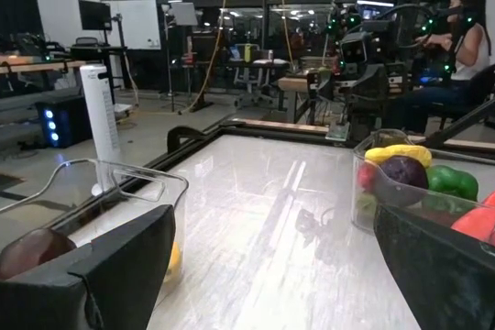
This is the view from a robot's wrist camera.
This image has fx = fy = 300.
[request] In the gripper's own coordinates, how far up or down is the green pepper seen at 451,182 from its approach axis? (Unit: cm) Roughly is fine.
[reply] down 10
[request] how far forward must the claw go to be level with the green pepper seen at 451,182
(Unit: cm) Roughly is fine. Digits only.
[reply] 27
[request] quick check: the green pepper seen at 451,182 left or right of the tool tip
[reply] right
